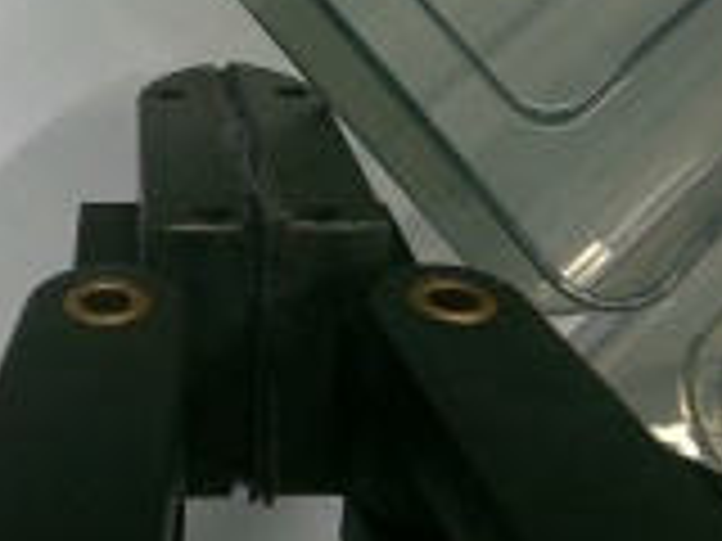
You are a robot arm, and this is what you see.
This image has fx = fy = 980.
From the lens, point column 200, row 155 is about 9 centimetres away.
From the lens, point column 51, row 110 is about 11 centimetres away.
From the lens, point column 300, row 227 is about 8 centimetres away.
